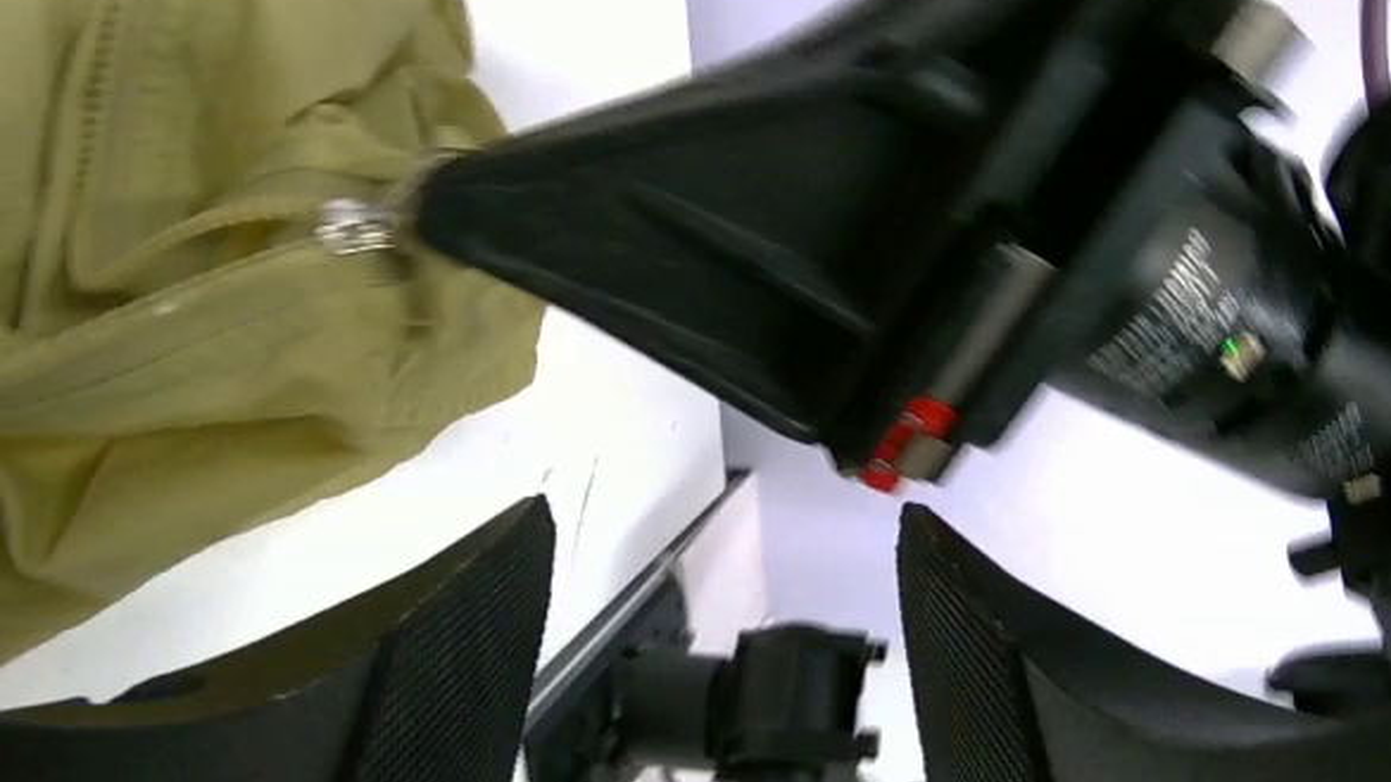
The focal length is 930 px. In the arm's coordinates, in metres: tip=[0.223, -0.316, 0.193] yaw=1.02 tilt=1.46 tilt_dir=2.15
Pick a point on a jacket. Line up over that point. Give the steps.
Jacket: pixel (193, 188)
Where the gripper would land: (57, 529)
Gap right in the picture ≈ 0.024 m
Gap up in the picture ≈ 0.087 m
Picture right, in the arm's axes = (cos(yaw), sin(yaw)) = (cos(1.02), sin(1.02)) = (0.523, 0.852)
Picture up, in the arm's axes = (-sin(yaw), cos(yaw)) = (-0.852, 0.523)
Move = gap right · picture right + gap up · picture up = 0.024 · (0.523, 0.852) + 0.087 · (-0.852, 0.523) = (-0.062, 0.066) m
New position = tip + move = (0.223, -0.316) + (-0.062, 0.066) = (0.161, -0.250) m
Length of the move = √((-0.062)² + 0.066²) = 0.091 m
Lined up already (within 0.02 m)? 0.091 ≥ 0.02, so no
